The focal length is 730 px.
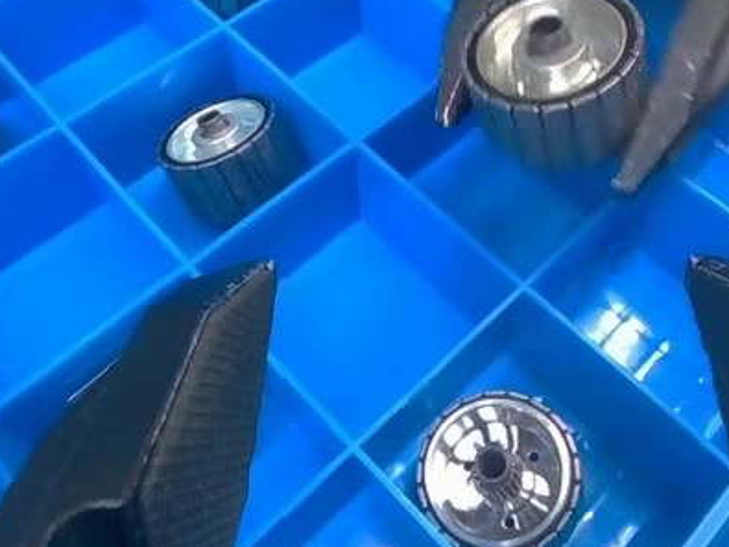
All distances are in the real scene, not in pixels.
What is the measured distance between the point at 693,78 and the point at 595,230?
4.8cm

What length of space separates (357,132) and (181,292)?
0.480 ft

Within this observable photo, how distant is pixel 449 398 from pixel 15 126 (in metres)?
0.16

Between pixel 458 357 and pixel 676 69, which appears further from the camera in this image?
pixel 458 357

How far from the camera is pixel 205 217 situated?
20.2 cm

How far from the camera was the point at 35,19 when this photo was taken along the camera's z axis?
8.87 inches

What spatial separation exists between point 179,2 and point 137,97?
38mm

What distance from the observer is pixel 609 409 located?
0.533 ft

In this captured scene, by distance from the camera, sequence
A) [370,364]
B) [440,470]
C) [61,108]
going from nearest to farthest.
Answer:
[440,470]
[370,364]
[61,108]

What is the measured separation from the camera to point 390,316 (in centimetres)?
19.2

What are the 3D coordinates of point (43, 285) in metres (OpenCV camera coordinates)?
(-0.086, 0.003, 0.200)

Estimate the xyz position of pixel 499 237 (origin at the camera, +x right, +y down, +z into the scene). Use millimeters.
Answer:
(38, -10, 199)

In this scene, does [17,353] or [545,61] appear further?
[17,353]

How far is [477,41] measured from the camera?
0.15 meters

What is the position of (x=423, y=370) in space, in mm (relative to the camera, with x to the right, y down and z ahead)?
(15, 24, 185)

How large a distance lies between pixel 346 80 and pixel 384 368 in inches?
3.97

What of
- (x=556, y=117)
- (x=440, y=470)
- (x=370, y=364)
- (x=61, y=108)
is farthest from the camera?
(x=61, y=108)

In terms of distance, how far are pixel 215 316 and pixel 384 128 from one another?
0.388 feet

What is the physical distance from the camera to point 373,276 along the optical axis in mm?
198

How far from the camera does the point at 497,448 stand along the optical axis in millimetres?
159

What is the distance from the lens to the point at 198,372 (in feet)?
0.24

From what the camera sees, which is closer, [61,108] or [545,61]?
[545,61]

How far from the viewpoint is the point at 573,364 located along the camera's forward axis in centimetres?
16.3
